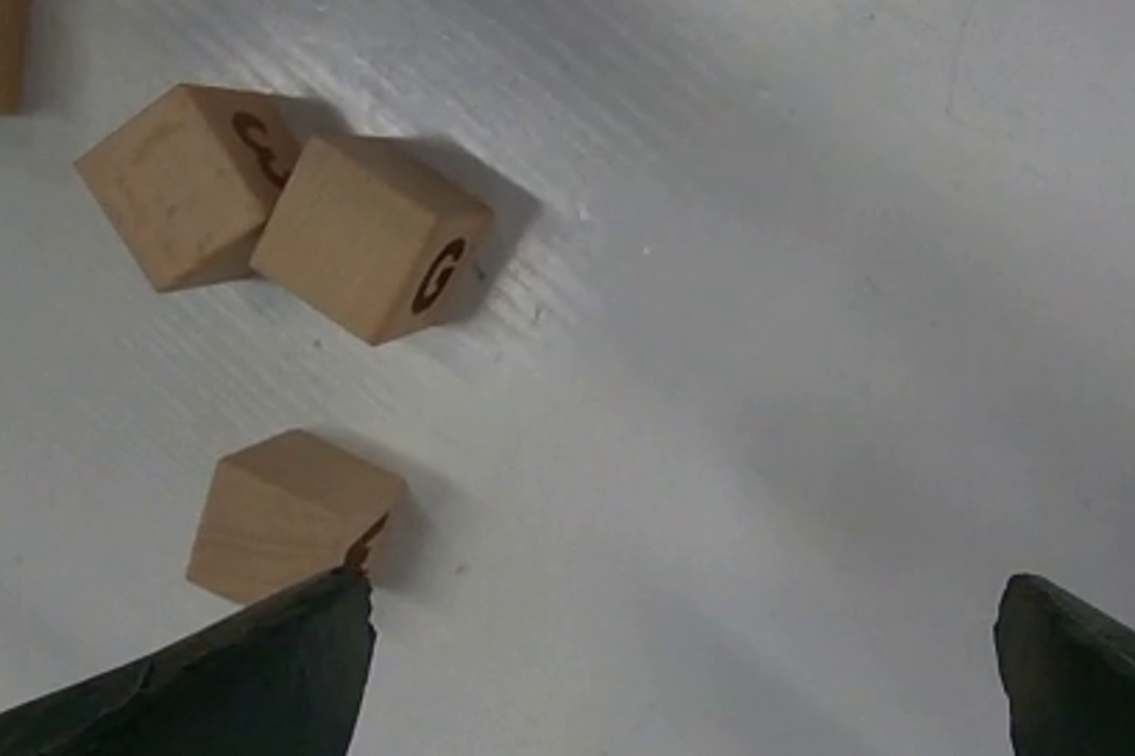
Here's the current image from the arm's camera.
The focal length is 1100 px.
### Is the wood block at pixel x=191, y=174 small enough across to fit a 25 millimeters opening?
no

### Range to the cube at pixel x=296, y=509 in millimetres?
roughly 222 millimeters

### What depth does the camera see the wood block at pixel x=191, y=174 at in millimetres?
roughly 208 millimeters

